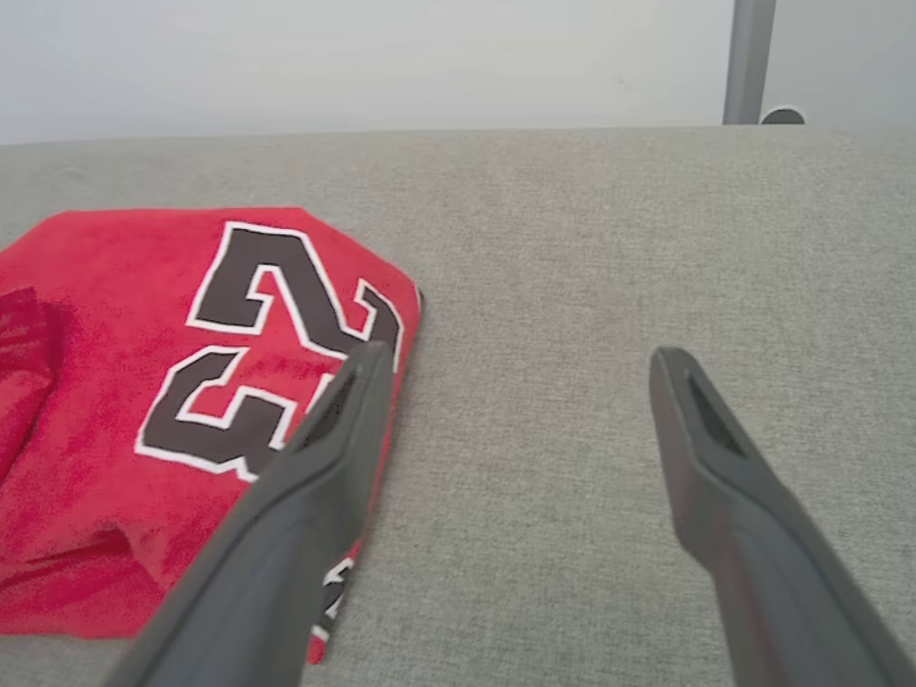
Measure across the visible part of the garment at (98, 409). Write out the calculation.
True span: about 15.8 cm
Endpoints: (83, 213), (117, 636)
Span in pixels = sqrt((117 - 83)^2 + (636 - 213)^2) = 424 px
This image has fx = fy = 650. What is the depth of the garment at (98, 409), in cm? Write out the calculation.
Distance = focal length * true span / span in pixels = 650 * 15.8 / 424 = 24.2 cm
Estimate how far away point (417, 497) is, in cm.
23.2
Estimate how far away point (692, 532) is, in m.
0.083
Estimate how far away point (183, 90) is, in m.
0.699
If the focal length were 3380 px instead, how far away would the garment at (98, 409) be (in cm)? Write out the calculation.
Distance = focal length * true span / span in pixels = 3380 * 15.8 / 424 = 126.0 cm
